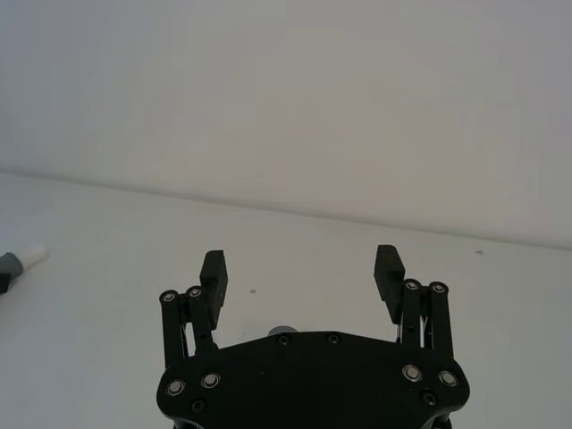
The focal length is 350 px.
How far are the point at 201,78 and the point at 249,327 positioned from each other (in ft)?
0.970

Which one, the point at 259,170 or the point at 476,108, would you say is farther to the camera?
the point at 259,170

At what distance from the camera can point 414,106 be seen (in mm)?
370

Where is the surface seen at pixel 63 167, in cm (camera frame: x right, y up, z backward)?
(-36.0, 7.7, -57.1)

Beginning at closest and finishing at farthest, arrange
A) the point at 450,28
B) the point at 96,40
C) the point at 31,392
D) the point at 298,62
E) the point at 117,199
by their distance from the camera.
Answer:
the point at 31,392, the point at 450,28, the point at 298,62, the point at 96,40, the point at 117,199

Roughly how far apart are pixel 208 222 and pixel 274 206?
0.322 ft

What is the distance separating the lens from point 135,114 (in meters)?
0.481

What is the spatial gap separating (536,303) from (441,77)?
22.8 cm

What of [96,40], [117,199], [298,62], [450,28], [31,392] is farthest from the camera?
[117,199]

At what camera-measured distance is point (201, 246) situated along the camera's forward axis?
41.0cm

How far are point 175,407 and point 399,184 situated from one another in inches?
14.93

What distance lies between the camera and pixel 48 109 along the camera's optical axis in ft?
1.684

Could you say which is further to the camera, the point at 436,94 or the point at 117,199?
the point at 117,199

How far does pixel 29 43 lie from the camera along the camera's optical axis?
0.459 m

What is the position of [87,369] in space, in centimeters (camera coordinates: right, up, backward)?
(-15.6, -12.3, -27.8)

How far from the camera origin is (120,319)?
0.317m

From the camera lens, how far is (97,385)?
0.873 ft

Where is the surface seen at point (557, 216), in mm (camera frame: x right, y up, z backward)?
(304, -2, -387)

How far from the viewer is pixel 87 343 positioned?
0.296 metres

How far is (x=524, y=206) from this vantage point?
391 millimetres

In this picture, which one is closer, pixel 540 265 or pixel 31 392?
pixel 31 392

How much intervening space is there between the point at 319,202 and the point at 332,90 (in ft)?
0.491

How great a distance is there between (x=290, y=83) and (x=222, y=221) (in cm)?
18.7
